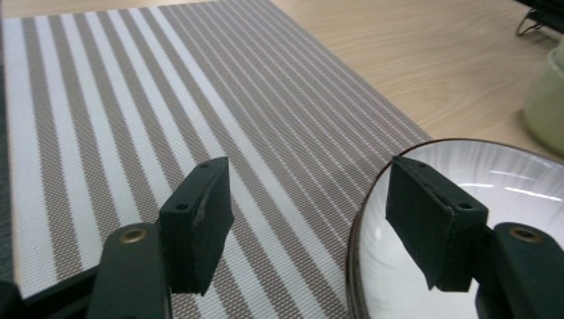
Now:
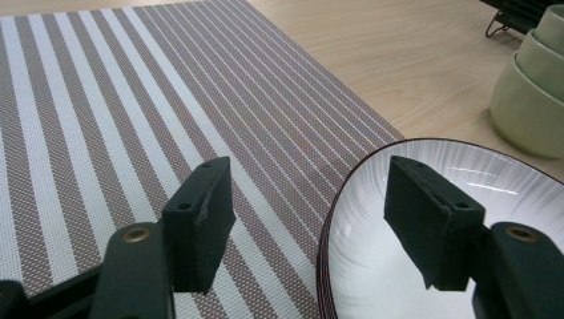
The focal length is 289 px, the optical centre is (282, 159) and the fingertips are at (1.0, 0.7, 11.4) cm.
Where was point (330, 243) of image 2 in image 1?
[361, 246]
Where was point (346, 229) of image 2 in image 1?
[376, 231]
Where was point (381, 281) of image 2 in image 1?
[412, 286]
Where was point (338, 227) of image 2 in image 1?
[368, 230]
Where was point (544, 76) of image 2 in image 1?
out of view
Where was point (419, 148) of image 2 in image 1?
[451, 149]
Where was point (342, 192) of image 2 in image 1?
[371, 193]
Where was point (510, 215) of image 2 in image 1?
[548, 223]
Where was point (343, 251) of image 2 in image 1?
[374, 254]
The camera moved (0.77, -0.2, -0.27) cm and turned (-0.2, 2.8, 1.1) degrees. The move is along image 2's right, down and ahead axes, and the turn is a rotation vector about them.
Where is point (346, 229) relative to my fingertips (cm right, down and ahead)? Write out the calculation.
Match in image 1: (376, 231)
Lens distortion: small
Corrected for the turn = (376, 231) rotated by (0.2, -2.8, -1.1) degrees = (362, 227)
Disparity in x = 362 - 346 = 16 px
Pixels from centre = 362 - 282 = 80 px
Depth = (focal length * move right - pixels from centre * move ahead) / disparity = (289 * 0.77 - 80 * (-0.27)) / 16 = (222.53 - (-21.6)) / 16 = 244.13 / 16 = 15.3 cm
Right of the camera = (x - centre x) * depth / focal length = (346 - 282) * 15.3 / 289 = 3.4 cm
Down from the camera = (y - centre y) * depth / focal length = (229 - 159) * 15.3 / 289 = 3.7 cm
Offset = (right, down, depth) - fingertips = (3.4, 3.7, 15.3) - (1.0, 0.7, 11.4) = (2.4, 3.0, 3.9) cm
Between the fingers? no
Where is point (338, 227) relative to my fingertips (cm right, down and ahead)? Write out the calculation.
Match in image 1: (368, 230)
Lens distortion: small
Corrected for the turn = (368, 230) rotated by (0.2, -2.8, -1.1) degrees = (354, 226)
Disparity in x = 354 - 338 = 16 px
Pixels from centre = 354 - 282 = 72 px
Depth = (focal length * move right - pixels from centre * move ahead) / disparity = (289 * 0.77 - 72 * (-0.27)) / 16 = (222.53 - (-19.44)) / 16 = 241.97 / 16 = 15.1 cm
Right of the camera = (x - centre x) * depth / focal length = (338 - 282) * 15.1 / 289 = 2.9 cm
Down from the camera = (y - centre y) * depth / focal length = (227 - 159) * 15.1 / 289 = 3.6 cm
Offset = (right, down, depth) - fingertips = (2.9, 3.6, 15.1) - (1.0, 0.7, 11.4) = (1.9, 2.9, 3.7) cm
Between the fingers? no
